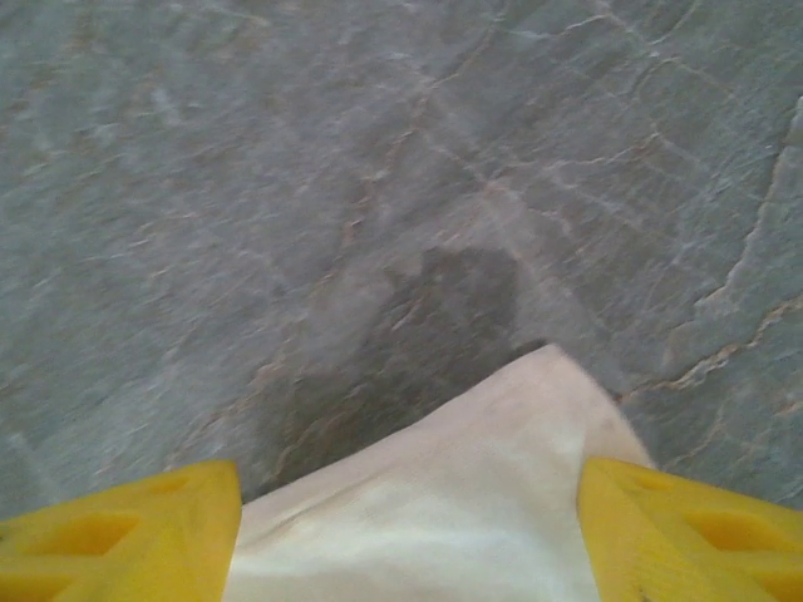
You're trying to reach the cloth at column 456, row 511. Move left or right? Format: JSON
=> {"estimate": "right"}
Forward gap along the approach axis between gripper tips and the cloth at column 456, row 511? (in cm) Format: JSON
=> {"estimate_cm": 0.6}
